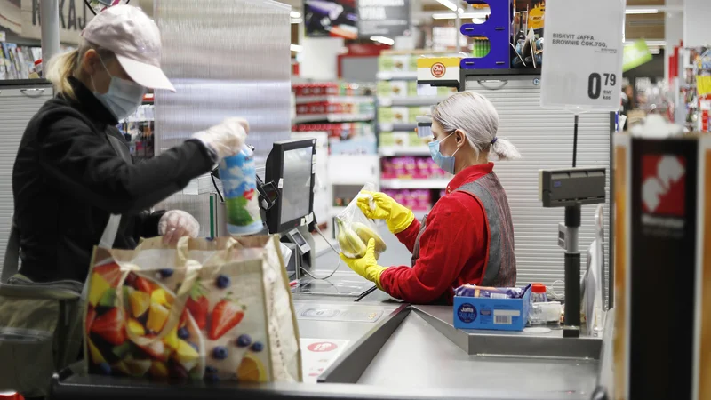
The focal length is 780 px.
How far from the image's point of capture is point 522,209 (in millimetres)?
3377

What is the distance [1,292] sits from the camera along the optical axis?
2020 millimetres

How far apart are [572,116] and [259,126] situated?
1.44 m

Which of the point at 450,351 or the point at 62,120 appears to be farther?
the point at 450,351

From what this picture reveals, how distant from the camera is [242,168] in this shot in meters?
2.03

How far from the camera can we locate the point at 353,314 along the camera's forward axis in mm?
2744

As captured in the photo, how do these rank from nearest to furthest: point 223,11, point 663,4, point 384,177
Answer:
1. point 223,11
2. point 384,177
3. point 663,4

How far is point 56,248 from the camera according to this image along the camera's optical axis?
6.57 feet

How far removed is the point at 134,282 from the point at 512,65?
217 cm

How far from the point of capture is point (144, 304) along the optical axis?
172 cm

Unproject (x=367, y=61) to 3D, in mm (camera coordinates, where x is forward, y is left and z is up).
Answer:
(22938, -355, 4085)

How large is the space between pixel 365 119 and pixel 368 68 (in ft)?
33.9

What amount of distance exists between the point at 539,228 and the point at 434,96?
674 cm

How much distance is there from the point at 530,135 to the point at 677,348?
2.09 m

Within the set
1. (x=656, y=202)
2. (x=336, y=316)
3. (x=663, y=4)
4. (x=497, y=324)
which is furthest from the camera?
(x=663, y=4)

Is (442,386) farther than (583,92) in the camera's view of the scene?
No

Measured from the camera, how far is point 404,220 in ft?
11.1

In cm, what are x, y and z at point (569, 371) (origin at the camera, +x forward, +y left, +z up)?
(211, -58, -47)

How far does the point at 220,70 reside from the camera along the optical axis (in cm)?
321

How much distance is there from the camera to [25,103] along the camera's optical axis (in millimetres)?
3826

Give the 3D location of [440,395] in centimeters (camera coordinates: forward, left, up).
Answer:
(168, -18, -42)

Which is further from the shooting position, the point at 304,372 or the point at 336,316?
the point at 336,316

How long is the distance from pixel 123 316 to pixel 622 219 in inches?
42.3
